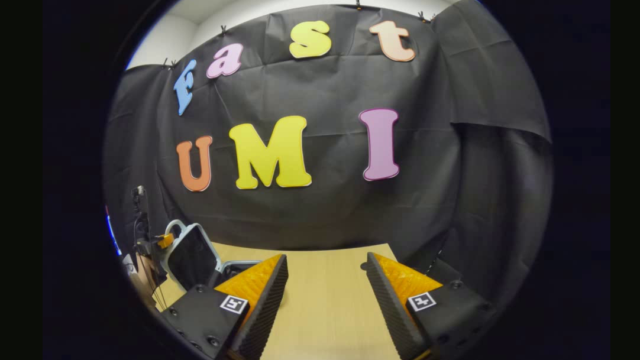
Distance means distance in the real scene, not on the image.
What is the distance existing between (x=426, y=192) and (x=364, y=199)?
31.5cm

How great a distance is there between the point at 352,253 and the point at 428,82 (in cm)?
98.6

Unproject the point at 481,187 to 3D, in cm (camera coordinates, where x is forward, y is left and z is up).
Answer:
(64.5, -77.2, -5.1)

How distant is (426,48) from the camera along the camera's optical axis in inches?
22.95

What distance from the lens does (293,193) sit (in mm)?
767

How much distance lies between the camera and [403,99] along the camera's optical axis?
65.2 cm

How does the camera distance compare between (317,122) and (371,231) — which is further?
(371,231)

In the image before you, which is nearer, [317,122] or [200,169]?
[317,122]

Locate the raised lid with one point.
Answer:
[191, 256]

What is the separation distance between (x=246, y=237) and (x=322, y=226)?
407 mm

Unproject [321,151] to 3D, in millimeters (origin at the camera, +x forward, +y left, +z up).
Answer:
(713, -5, 124)

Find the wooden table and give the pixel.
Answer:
[326,318]

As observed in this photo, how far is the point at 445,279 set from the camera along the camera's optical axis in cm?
81.0

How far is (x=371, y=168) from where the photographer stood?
0.71 m

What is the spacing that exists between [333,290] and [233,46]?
1.33 m

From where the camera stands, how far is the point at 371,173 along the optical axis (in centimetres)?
71.7

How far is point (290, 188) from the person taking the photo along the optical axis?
0.77 meters

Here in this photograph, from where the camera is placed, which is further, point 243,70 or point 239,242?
point 239,242

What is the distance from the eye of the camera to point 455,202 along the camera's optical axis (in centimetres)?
80.3
